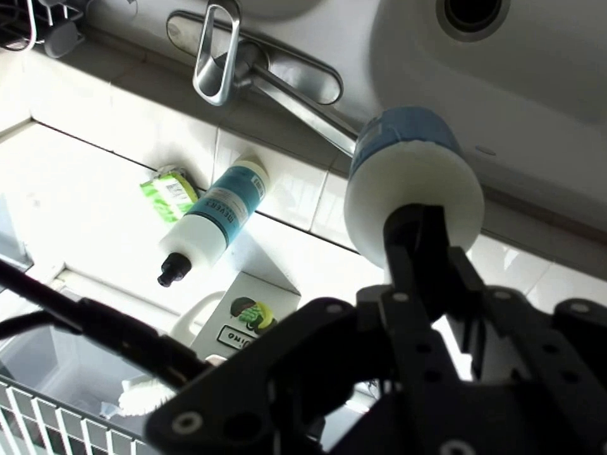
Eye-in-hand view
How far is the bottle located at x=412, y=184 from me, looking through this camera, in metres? 0.185 m.
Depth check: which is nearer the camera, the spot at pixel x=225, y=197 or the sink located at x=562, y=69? The spot at pixel x=225, y=197.
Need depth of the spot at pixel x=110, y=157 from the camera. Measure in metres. 0.696 m.
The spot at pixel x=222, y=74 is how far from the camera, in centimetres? 53.2 cm.
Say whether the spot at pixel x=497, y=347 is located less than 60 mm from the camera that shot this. No.
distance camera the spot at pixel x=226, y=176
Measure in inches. 23.2 in.
